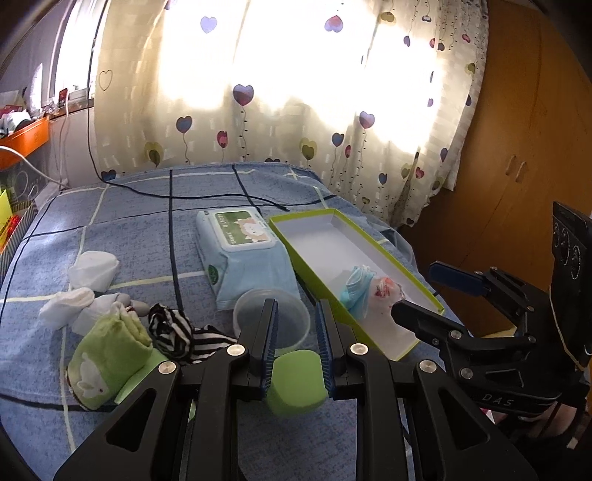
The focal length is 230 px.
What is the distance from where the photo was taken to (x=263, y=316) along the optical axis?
0.336ft

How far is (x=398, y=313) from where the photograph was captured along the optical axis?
0.13 m

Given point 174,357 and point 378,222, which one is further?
point 378,222

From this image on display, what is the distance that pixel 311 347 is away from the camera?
0.786 ft

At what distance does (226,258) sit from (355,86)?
2.235 ft

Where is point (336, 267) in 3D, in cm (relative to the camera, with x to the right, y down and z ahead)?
(6.7, 3.0, 36.0)

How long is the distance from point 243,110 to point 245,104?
0.02 meters

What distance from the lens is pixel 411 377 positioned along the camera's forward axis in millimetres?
64

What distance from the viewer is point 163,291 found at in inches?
9.72

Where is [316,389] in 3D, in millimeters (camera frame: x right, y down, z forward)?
(17, 108, 150)

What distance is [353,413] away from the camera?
183mm

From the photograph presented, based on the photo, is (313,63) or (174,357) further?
(313,63)

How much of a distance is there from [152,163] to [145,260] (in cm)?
35.4

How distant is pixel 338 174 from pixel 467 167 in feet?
2.02

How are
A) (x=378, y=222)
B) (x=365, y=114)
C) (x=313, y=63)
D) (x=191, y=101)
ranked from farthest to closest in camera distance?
(x=378, y=222)
(x=365, y=114)
(x=313, y=63)
(x=191, y=101)

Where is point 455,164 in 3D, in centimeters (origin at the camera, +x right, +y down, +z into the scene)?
(71.8, -37.4, 77.7)

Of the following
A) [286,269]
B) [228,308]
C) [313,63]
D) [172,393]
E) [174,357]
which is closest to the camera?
[172,393]

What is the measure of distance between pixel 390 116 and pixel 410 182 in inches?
13.40

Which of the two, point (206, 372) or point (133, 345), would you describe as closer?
point (206, 372)

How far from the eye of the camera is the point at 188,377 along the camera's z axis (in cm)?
6.4

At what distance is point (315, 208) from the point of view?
1.618 ft

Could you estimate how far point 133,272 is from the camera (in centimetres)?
25.1

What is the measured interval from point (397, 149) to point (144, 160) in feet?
2.83
